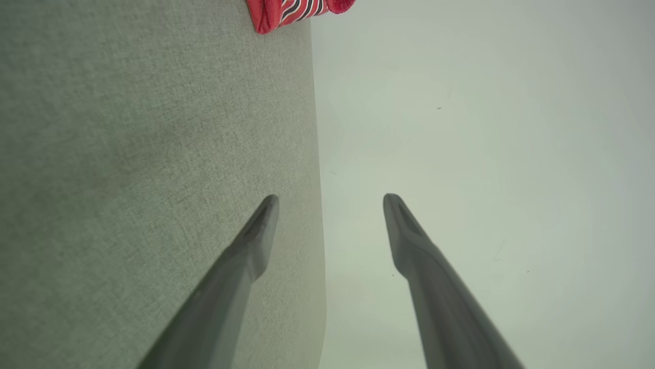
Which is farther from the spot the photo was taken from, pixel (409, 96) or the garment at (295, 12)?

pixel (409, 96)

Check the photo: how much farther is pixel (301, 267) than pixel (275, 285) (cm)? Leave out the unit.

9.6

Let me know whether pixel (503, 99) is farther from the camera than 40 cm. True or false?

true

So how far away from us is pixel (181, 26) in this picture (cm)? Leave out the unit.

12.9

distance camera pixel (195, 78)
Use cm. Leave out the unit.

14.2

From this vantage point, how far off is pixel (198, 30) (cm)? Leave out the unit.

14.1

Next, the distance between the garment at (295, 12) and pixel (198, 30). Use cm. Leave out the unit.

10.9

